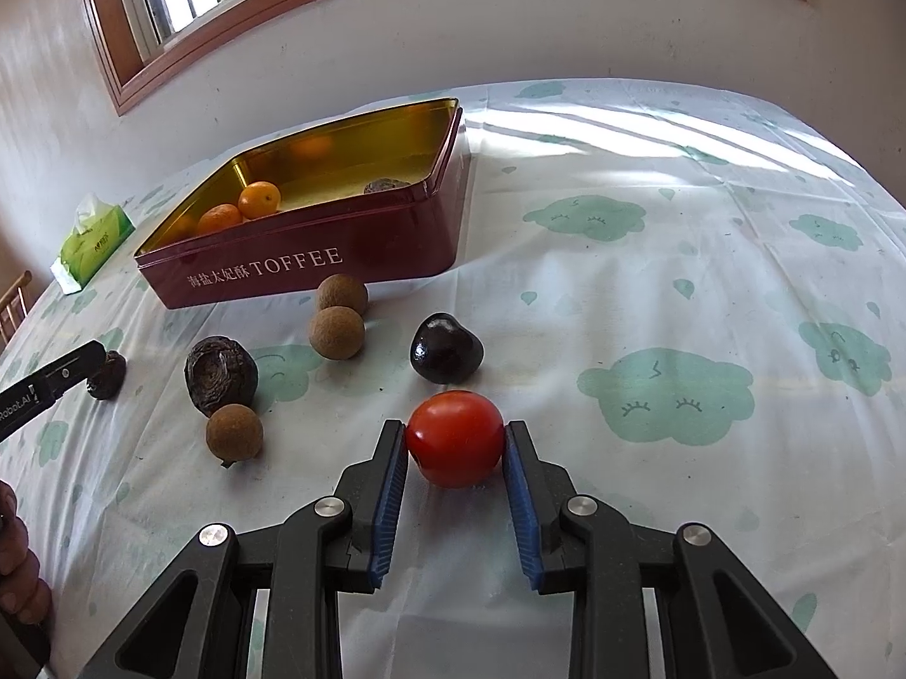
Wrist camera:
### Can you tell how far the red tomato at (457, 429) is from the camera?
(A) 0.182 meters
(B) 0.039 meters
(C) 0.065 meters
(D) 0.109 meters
(D) 0.109 meters

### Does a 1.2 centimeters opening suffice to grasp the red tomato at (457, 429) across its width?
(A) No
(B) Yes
(A) No

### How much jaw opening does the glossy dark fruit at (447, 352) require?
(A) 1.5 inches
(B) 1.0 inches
(B) 1.0 inches

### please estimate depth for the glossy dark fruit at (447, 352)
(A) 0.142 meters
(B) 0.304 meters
(A) 0.142 meters

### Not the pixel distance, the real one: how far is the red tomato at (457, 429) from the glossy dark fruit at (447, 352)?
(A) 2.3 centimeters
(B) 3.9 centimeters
(B) 3.9 centimeters

